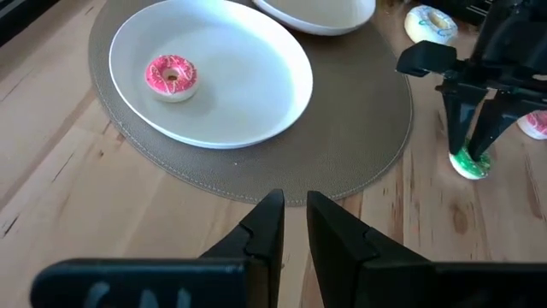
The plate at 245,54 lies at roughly 33 centimeters from the camera.
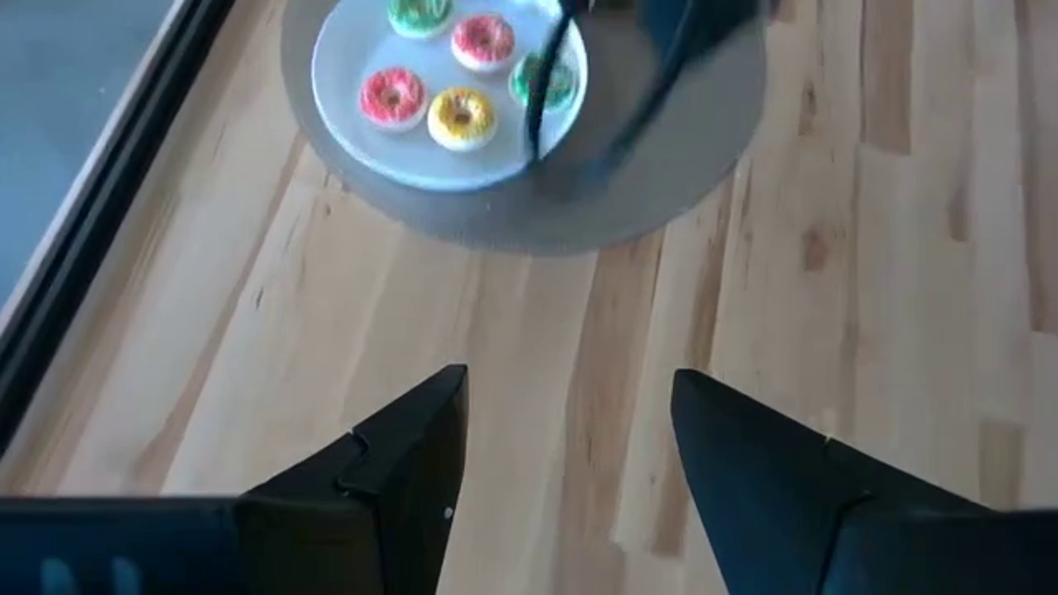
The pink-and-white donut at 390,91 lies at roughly 39 centimeters from the camera.
